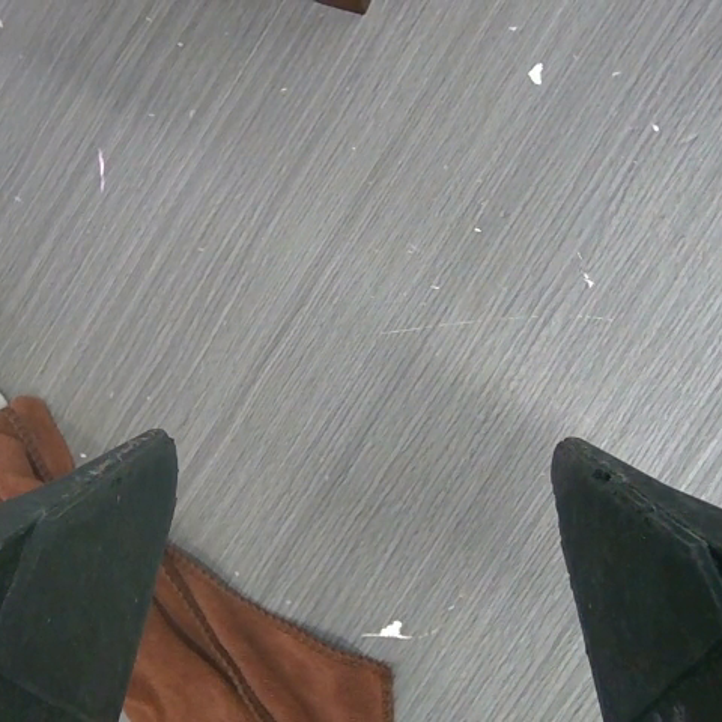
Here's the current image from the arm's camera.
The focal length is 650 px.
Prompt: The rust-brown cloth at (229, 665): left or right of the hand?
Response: Left

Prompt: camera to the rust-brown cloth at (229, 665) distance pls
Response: 0.305 m

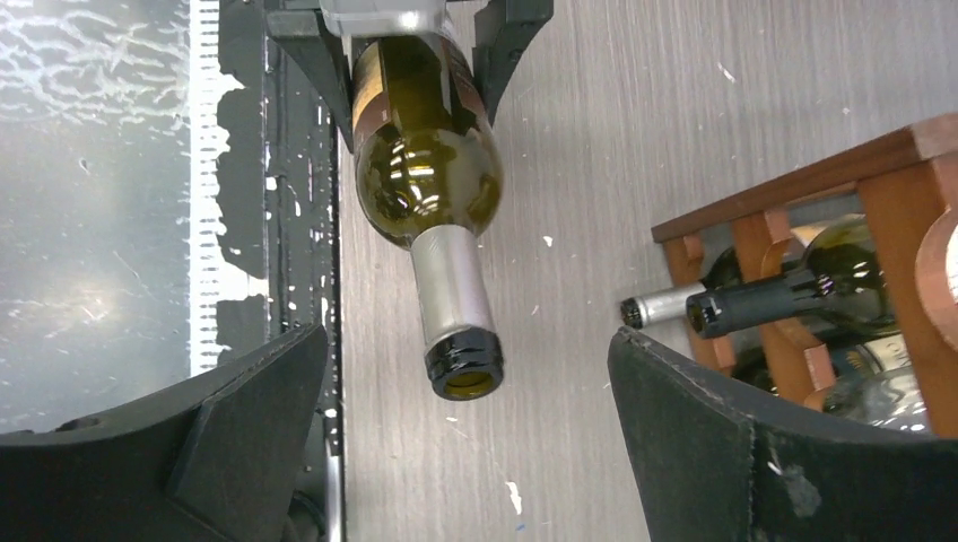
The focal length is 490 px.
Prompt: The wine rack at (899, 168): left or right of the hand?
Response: Right

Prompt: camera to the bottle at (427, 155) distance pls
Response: 0.215 m

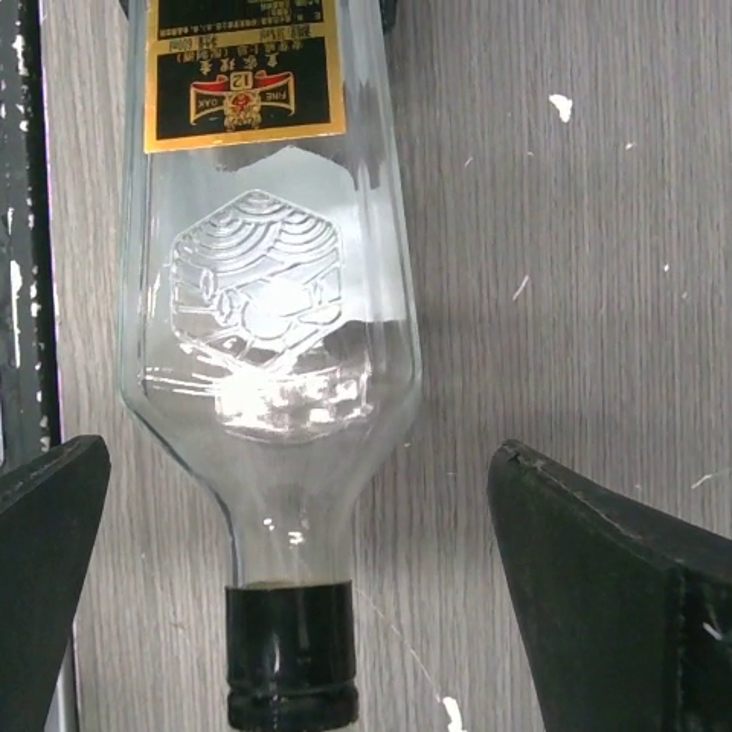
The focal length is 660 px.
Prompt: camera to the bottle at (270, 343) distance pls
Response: 0.138 m

